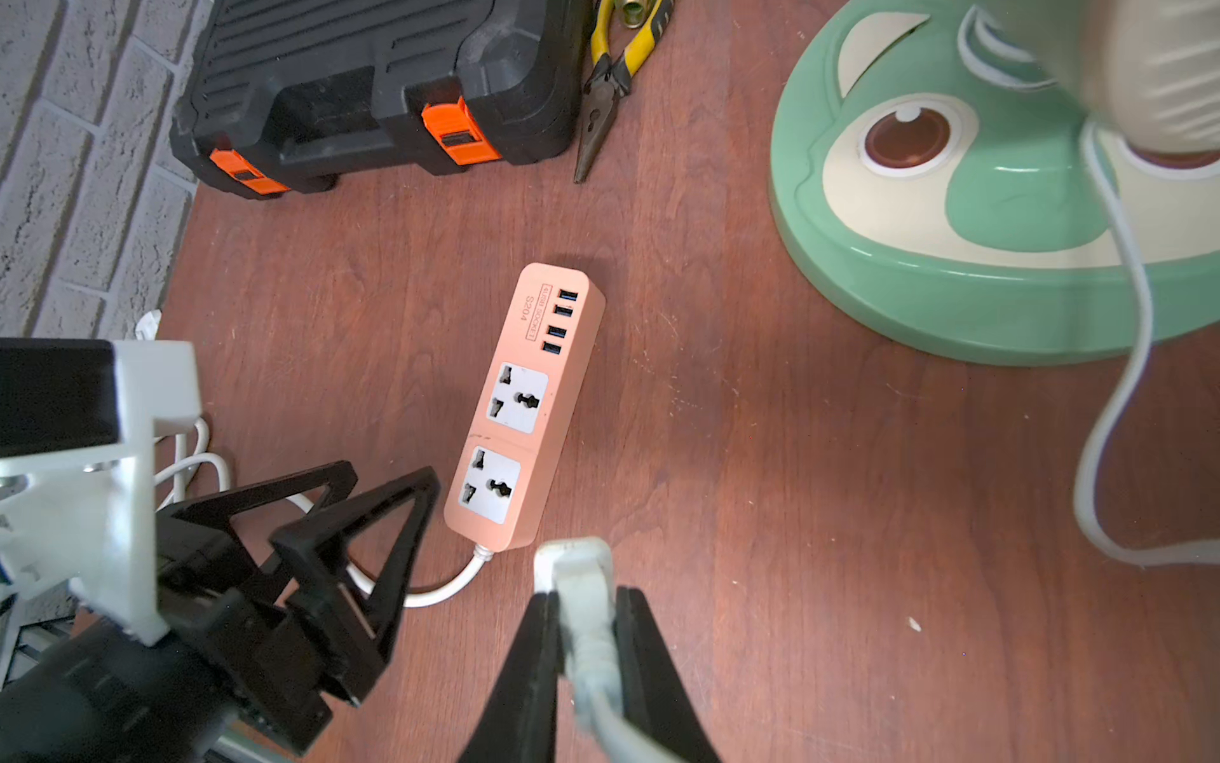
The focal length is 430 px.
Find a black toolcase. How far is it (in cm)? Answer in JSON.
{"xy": [328, 88], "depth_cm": 33.0}
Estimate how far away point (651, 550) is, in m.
0.243
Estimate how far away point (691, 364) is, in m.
0.259
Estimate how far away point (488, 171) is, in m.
0.347
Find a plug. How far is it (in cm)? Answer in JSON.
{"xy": [544, 348], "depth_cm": 26.1}
